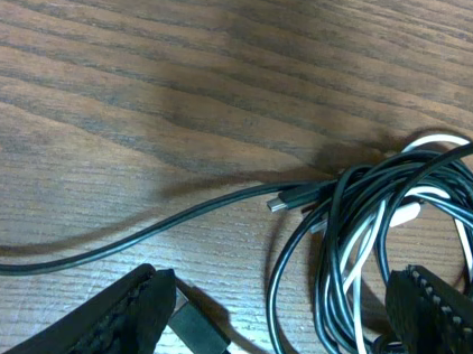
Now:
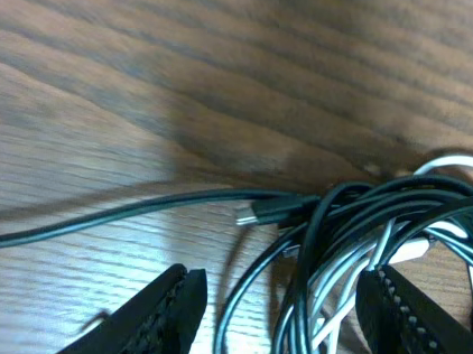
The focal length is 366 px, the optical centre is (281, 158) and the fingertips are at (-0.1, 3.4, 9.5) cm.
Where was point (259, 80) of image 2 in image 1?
[217, 98]
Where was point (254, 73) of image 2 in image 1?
[213, 93]
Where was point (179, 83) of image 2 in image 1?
[152, 107]
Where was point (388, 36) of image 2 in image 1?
[322, 54]
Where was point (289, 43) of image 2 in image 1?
[239, 67]
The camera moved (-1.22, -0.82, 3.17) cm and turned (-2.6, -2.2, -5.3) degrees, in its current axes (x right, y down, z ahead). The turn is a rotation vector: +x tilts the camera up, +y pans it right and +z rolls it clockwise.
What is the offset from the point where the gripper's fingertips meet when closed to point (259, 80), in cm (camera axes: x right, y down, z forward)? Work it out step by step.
In image 1: (217, 98)
Lens distortion: small
Without the rotation = (217, 98) rotated by (2.6, 2.2, 5.3) degrees = (237, 76)
Disparity in x = 237 - 259 = -22 px
Pixels from centre = 237 - 281 = -44 px
Depth = (focal length * move right - pixels from centre * move ahead) / disparity = (366 * (-1.22) - (-44) * 3.17) / (-22) = (-446.52 - (-139.48)) / (-22) = -307.04 / (-22) = 14.0 cm
Right of the camera = (x - centre x) * depth / focal length = (259 - 281) * 14.0 / 366 = -0.8 cm
Down from the camera = (y - centre y) * depth / focal length = (80 - 158) * 14.0 / 366 = -3.0 cm
From the fingertips = (right, down, depth) - fingertips = (-0.8, -3.0, 14.0) - (-0.1, 3.4, 9.5) = (-0.7, -6.4, 4.5) cm
Between the fingers? no
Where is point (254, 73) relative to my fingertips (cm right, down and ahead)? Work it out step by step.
In image 1: (213, 93)
Lens distortion: small
Without the rotation = (213, 93) rotated by (2.6, 2.2, 5.3) degrees = (234, 71)
Disparity in x = 234 - 254 = -20 px
Pixels from centre = 234 - 281 = -47 px
Depth = (focal length * move right - pixels from centre * move ahead) / disparity = (366 * (-1.22) - (-47) * 3.17) / (-20) = (-446.52 - (-148.99)) / (-20) = -297.53 / (-20) = 14.9 cm
Right of the camera = (x - centre x) * depth / focal length = (254 - 281) * 14.9 / 366 = -1.1 cm
Down from the camera = (y - centre y) * depth / focal length = (73 - 158) * 14.9 / 366 = -3.5 cm
From the fingertips = (right, down, depth) - fingertips = (-1.1, -3.5, 14.9) - (-0.1, 3.4, 9.5) = (-1.0, -6.9, 5.4) cm
Between the fingers? no
